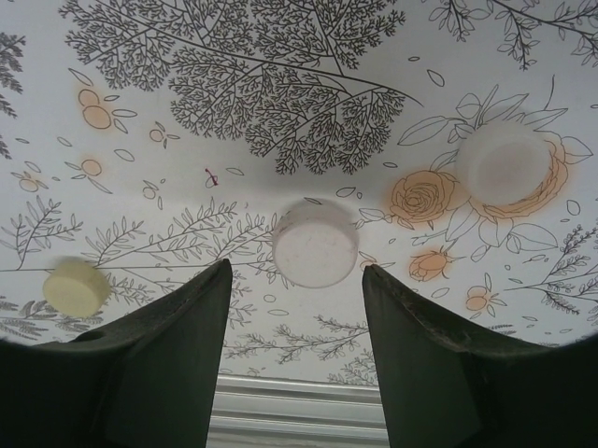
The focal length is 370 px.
For this image, determine the depth of the white cap at x=317, y=245. Answer in m. A rough figure will do. Leave out the unit.
0.16
How far is the blurred pale cap at x=505, y=163 from the end effector fingertips? Answer in m. A rough figure will do. Leave out the unit.
0.09
does the gripper need to shift right to line up with the pale yellow cap at x=75, y=287
(Y/N)
N
Is the white cap at x=317, y=245 left or right of the gripper, and by how much? Answer in m. A rough figure will do. Leave out the unit. Count right as positive.
+0.01
